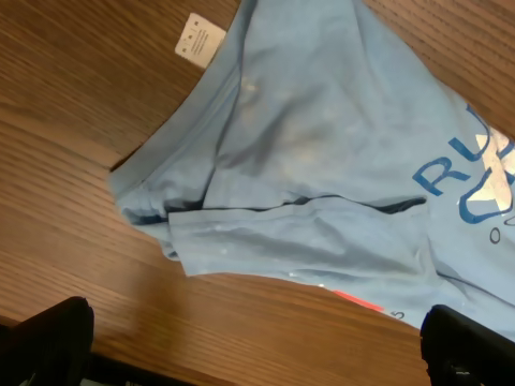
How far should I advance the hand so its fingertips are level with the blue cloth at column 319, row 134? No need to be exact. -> 17 centimetres.
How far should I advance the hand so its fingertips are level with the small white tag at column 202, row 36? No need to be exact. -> 17 centimetres.
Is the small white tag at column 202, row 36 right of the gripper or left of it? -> Left.
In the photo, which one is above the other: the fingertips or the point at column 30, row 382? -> The fingertips.
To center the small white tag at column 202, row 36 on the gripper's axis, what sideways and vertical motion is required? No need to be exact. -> Left 4 centimetres, up 6 centimetres.
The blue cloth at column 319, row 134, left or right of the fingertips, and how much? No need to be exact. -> Right 4 centimetres.
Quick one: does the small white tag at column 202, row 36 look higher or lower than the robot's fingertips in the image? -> Higher.
